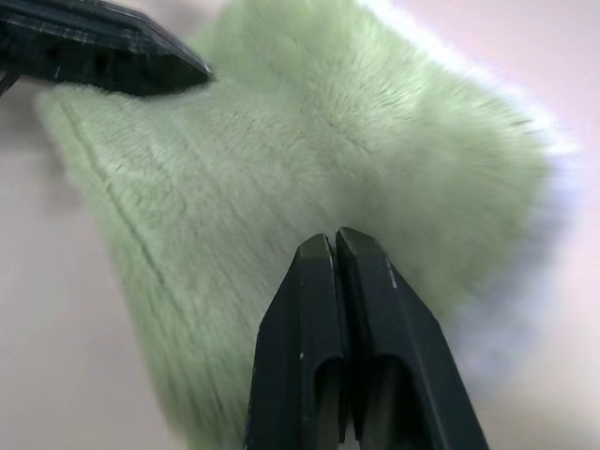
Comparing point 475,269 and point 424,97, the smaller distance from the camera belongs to point 475,269.
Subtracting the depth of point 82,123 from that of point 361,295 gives -5.1 cm.
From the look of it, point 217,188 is 10.7 cm from the camera.
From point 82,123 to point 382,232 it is 9.9 cm.
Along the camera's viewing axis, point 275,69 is 13.1 cm out.
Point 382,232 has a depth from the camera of 9.2 cm.
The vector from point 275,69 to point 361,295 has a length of 9.6 cm.
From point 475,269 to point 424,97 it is 5.4 cm.
